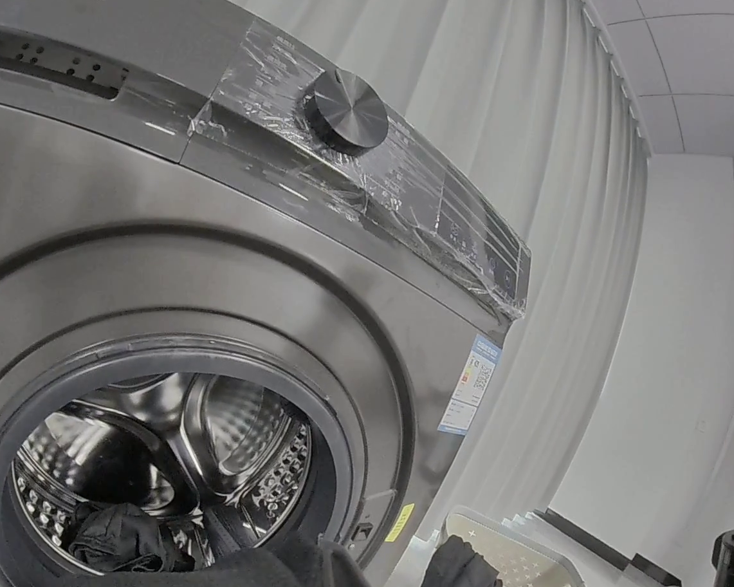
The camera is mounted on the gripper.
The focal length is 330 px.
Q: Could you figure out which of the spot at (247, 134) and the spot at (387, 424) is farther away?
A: The spot at (387, 424), by depth.
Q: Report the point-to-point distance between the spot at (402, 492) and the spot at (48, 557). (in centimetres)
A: Somewhere around 37.3 cm.
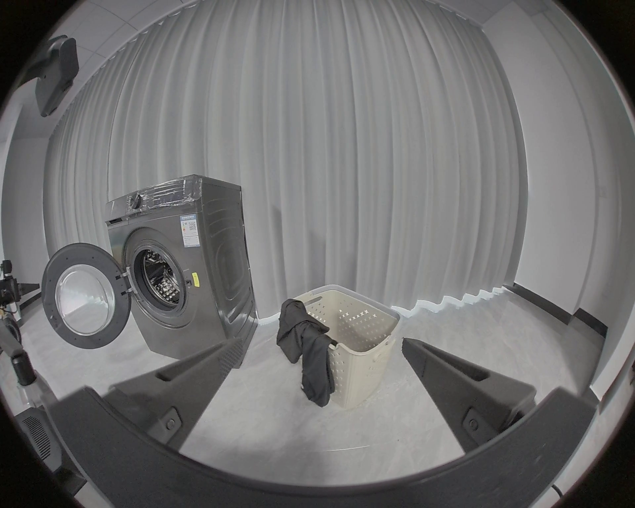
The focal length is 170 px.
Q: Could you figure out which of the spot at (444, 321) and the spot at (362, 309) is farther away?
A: The spot at (444, 321), by depth.
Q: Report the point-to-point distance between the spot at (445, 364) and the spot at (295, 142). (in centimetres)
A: Somewhere around 100.0 cm.
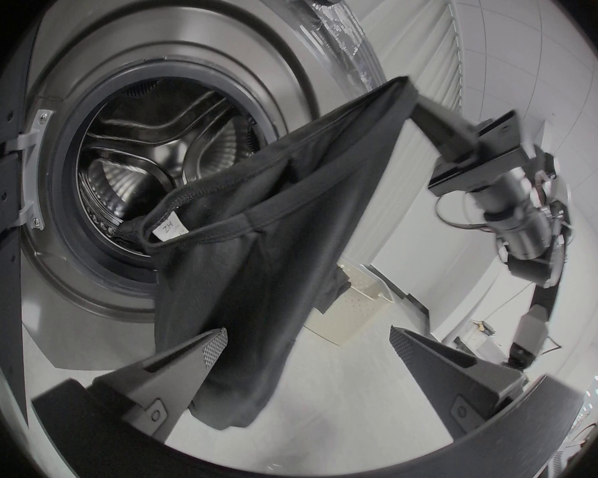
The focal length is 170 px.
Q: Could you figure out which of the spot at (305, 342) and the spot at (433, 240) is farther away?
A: The spot at (433, 240), by depth.
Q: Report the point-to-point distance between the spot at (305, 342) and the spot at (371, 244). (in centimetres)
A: Somewhere around 151.9 cm.
